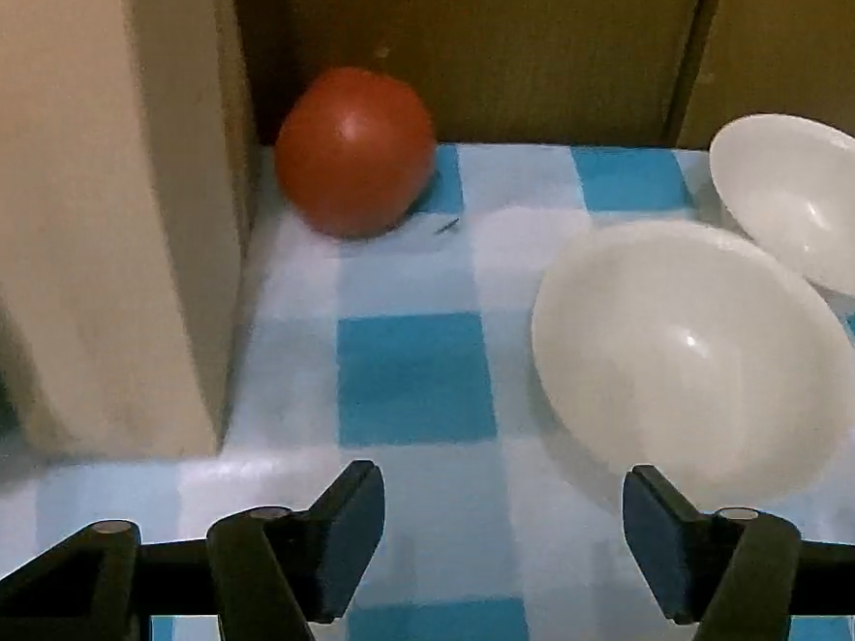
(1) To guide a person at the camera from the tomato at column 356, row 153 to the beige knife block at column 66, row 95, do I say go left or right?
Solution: left
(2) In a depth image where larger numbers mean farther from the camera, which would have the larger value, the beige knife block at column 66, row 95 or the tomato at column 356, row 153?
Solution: the tomato
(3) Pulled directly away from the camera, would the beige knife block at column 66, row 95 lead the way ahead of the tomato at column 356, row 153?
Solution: no
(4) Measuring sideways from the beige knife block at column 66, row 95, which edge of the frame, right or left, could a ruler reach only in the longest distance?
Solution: right
